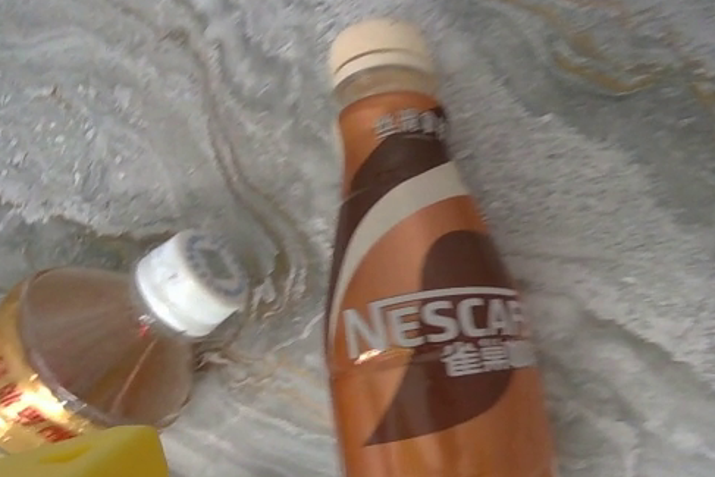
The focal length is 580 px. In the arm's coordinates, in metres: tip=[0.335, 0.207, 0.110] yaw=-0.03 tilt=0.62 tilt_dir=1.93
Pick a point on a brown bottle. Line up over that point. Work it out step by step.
Brown bottle: pixel (432, 377)
Where the gripper would land: (488, 408)
Gap right in the image: about -0.012 m
Gap up in the image: about 0.007 m
Image right, in the arm's axes = (cos(yaw), sin(yaw)) = (cos(-0.03), sin(-0.03)) = (1.000, -0.030)
Image up, in the arm's axes = (-sin(yaw), cos(yaw)) = (0.030, 1.000)
Move = gap right * image right + gap up * image up = -0.012 * (1.000, -0.030) + 0.007 * (0.030, 1.000) = (-0.012, 0.007) m
Target = tip + move = (0.335, 0.207) + (-0.012, 0.007) = (0.323, 0.214) m
Length of the move = sqrt((-0.012)^2 + 0.007^2) = 0.014 m
Lined up to begin with (within 0.02 m)? 0.014 < 0.02, so yes
